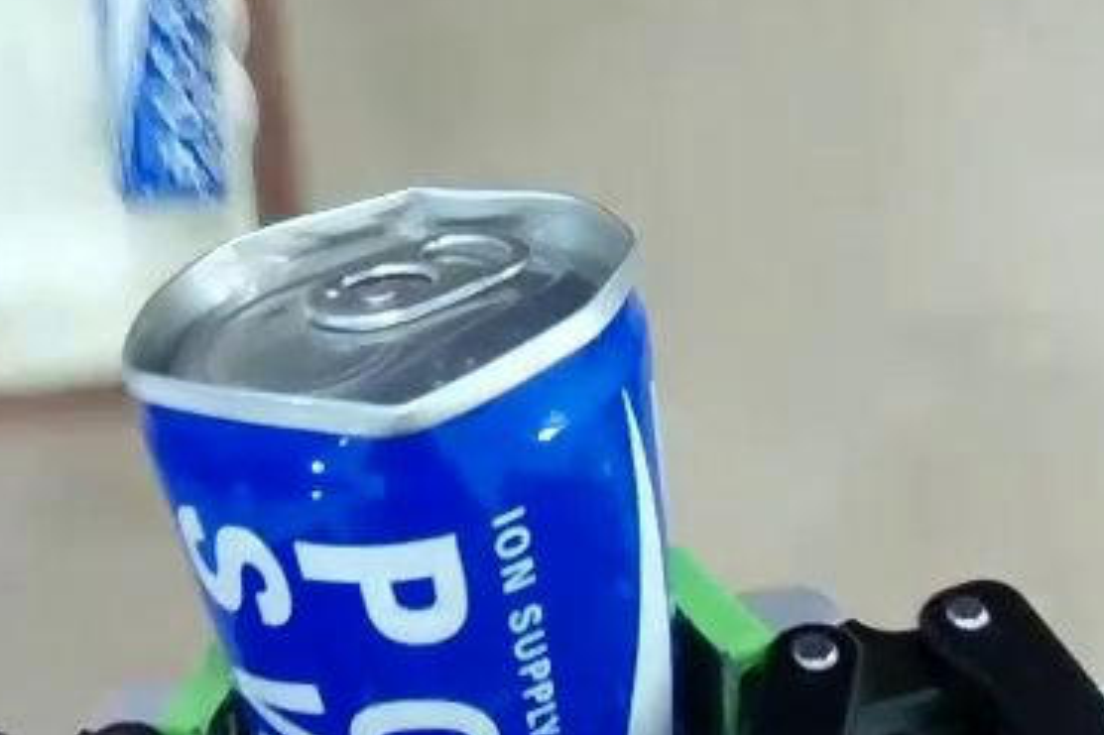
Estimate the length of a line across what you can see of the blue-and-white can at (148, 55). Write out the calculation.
Real size ~ 5.7 cm
Edge pixels: (101, 60), (222, 48)
Apparent size = sqrt((222 - 101)**2 + (60 - 48)**2) = 122 px
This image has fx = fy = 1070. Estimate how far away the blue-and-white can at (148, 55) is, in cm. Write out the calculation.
Distance = focal length * real size / apparent size = 1070 * 5.7 / 122 = 50.0 cm
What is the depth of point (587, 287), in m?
0.101
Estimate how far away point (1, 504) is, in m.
0.486
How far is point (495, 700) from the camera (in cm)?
10.0
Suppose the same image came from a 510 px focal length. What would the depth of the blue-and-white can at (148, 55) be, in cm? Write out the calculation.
Distance = focal length * real size / apparent size = 510 * 5.7 / 122 = 23.8 cm
